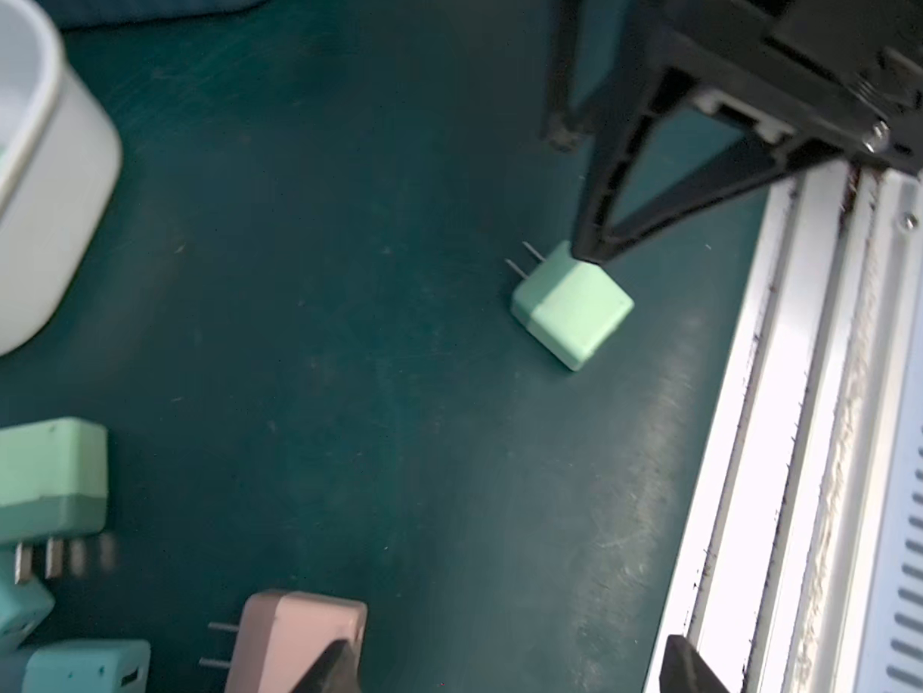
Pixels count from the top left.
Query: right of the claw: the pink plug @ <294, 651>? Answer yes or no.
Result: no
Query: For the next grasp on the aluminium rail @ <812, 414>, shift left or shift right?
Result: right
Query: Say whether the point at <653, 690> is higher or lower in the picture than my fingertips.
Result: lower
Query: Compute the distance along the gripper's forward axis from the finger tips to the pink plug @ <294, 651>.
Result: 0.062 meters
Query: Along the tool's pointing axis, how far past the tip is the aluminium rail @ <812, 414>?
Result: 0.151 meters
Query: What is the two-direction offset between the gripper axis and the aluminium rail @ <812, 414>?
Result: right 0.152 meters, down 0.054 meters
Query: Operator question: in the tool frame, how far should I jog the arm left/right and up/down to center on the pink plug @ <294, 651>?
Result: left 0.082 meters, down 0.096 meters
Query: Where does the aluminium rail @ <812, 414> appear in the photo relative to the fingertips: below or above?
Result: above
